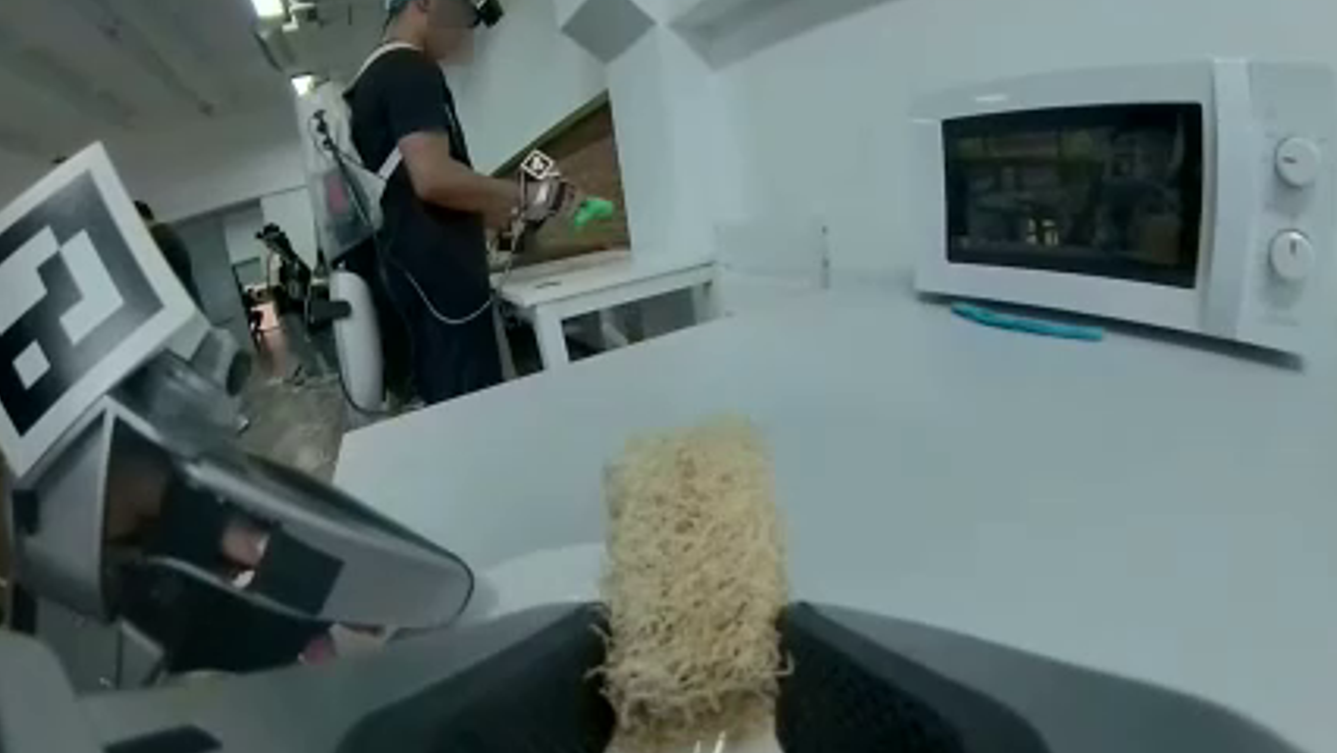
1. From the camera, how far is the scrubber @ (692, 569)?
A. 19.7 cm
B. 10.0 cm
B.
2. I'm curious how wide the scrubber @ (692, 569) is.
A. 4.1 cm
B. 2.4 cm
A.
